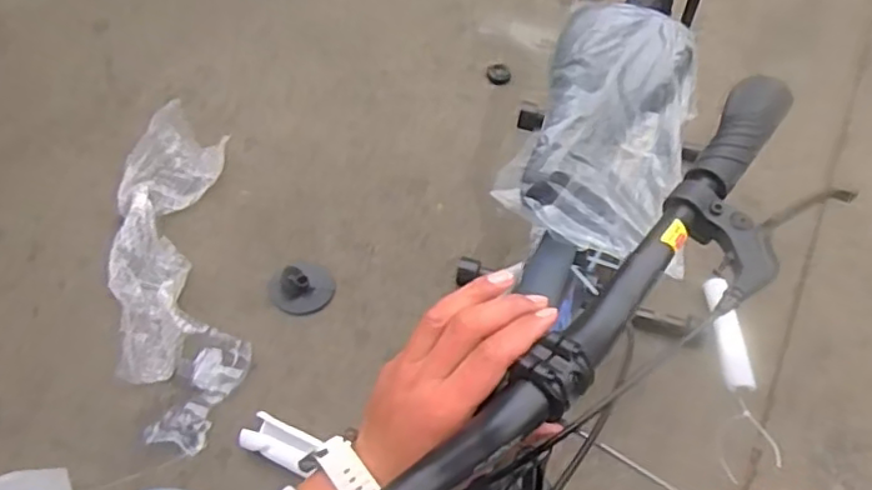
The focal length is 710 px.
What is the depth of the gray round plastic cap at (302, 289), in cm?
115.7
